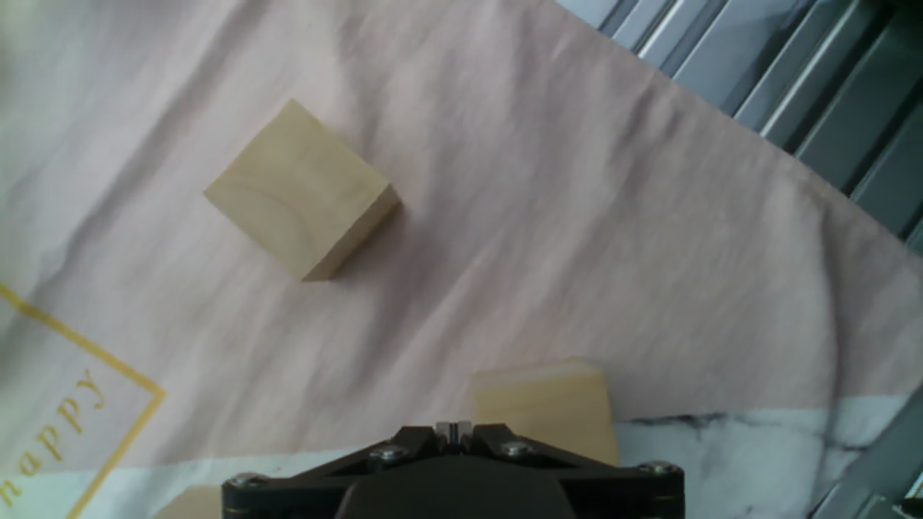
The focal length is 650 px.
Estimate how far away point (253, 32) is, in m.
0.353
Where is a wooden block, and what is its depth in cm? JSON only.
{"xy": [303, 195], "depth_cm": 29.1}
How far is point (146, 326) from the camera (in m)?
0.345
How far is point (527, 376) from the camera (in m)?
0.317
